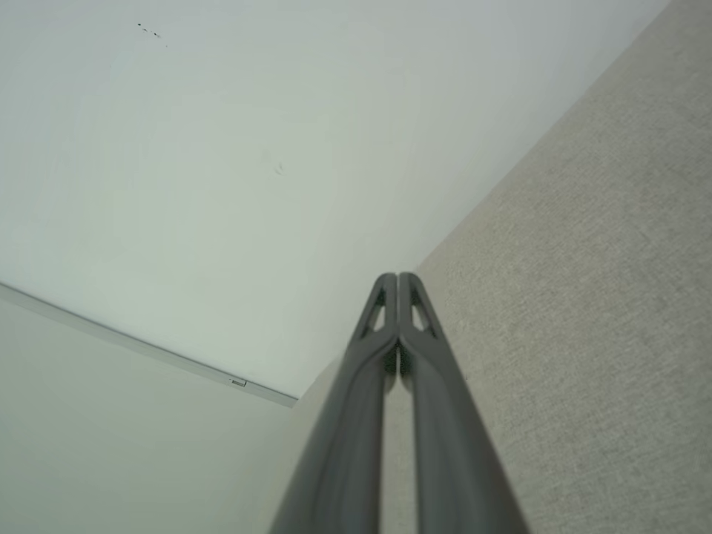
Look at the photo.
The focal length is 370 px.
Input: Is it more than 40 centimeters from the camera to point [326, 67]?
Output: yes
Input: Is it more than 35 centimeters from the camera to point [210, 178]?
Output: yes
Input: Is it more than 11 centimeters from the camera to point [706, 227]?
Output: yes
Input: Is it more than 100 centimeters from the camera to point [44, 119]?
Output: no
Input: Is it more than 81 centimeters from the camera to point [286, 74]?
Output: no
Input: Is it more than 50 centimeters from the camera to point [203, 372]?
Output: yes
